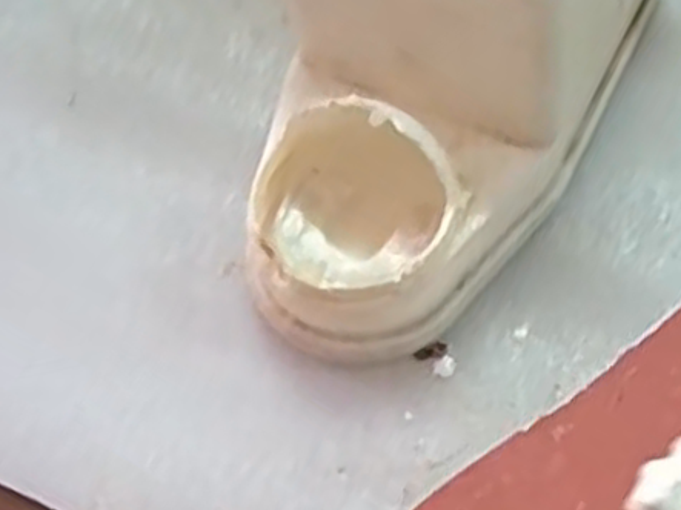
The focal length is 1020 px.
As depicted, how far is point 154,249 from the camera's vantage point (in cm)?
38.1

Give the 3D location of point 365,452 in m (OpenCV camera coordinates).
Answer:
(0.009, 0.065, 0.342)

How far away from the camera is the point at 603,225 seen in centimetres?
36.3

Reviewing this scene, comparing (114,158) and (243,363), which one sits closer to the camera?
(243,363)

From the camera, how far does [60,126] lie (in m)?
0.408

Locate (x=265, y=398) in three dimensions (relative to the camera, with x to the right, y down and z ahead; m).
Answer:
(-0.025, 0.048, 0.352)

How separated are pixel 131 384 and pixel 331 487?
0.078 metres

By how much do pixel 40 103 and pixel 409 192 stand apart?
0.506ft

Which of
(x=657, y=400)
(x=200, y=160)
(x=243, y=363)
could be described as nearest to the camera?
(x=657, y=400)

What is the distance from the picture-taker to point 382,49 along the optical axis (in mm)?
335

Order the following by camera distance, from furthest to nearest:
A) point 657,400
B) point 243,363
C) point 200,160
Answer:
point 200,160 → point 243,363 → point 657,400

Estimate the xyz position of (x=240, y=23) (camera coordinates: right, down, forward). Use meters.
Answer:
(-0.041, -0.095, 0.420)

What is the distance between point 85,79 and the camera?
417 millimetres

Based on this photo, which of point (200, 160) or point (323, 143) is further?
point (200, 160)

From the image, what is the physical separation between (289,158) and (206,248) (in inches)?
1.94

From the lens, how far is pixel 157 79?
0.414 metres

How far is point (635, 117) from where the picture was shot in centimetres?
37.9

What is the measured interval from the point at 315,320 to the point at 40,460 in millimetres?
105

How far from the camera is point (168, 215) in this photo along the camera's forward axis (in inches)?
15.23

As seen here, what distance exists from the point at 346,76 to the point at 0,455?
6.75 inches

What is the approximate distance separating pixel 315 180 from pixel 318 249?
0.025 metres

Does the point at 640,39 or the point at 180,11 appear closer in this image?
the point at 640,39

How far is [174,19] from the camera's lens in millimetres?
425
